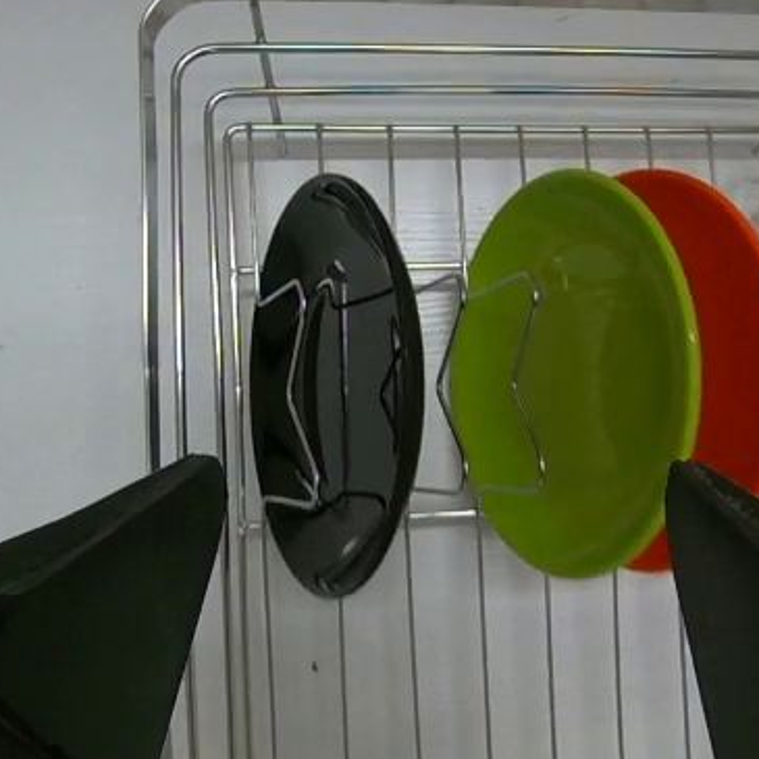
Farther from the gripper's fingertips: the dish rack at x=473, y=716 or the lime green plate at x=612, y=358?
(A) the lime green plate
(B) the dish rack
B
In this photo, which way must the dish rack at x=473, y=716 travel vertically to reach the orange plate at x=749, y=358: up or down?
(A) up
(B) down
A
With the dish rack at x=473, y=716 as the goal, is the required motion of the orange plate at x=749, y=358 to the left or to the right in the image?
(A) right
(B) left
B
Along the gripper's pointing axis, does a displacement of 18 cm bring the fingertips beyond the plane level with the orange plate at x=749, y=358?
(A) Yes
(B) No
A
